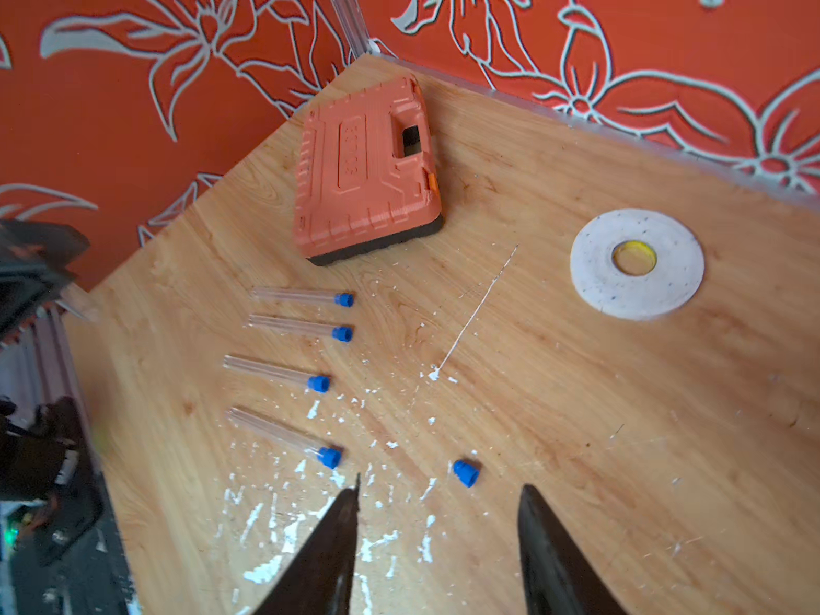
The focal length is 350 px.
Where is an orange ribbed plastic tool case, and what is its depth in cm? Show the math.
Position in the image: (367, 190)
Edges: (297, 190), (431, 151)
Apparent span = √((431 - 297)² + (190 - 151)²) = 140 px
Actual span ≈ 18.8 cm
Distance = focal length · actual span / apparent span = 350 · 18.8 / 140 = 47.0 cm
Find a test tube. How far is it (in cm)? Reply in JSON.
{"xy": [298, 440], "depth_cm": 37.6}
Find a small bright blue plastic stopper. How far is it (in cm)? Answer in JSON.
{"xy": [319, 384], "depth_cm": 38.8}
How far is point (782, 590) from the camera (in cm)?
24.0
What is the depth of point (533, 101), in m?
0.545
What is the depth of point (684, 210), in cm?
38.8
